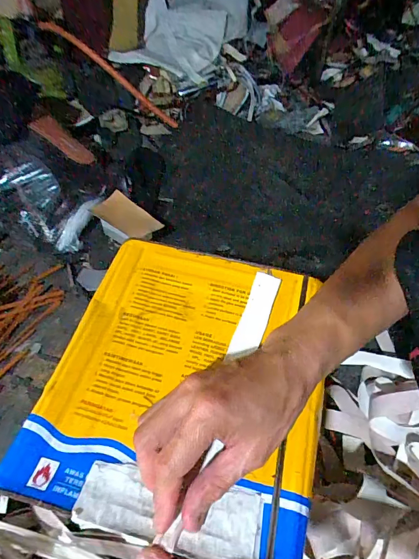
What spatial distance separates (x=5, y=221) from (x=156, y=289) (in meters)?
0.575

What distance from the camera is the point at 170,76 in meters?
1.117

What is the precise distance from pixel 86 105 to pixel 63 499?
3.197 ft

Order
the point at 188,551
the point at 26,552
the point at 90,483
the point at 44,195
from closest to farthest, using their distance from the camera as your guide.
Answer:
the point at 188,551, the point at 90,483, the point at 26,552, the point at 44,195

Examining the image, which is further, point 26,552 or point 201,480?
point 26,552

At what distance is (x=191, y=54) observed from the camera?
1172mm

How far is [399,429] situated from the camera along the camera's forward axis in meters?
0.477

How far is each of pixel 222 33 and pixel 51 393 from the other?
128.4 centimetres

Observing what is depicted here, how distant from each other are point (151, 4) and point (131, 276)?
106.0cm

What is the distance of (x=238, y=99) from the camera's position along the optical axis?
1.077m

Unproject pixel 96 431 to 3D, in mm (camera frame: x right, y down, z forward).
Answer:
(-90, 121, 286)

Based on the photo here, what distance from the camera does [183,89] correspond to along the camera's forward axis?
42.90 inches

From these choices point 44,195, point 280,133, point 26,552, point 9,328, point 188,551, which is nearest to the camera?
point 188,551

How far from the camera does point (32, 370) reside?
0.584 meters

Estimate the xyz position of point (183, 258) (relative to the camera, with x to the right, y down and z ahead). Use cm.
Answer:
(-2.7, -2.2, 38.4)

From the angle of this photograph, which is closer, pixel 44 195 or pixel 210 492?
pixel 210 492

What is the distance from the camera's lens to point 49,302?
67.5 centimetres

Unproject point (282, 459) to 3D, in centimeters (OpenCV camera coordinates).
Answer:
(5.5, 13.6, 27.1)

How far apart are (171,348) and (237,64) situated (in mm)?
1085

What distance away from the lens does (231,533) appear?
24.2cm

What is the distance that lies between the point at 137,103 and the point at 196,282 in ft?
2.766

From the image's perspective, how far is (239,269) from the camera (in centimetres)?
37.8

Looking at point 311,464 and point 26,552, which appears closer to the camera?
point 311,464
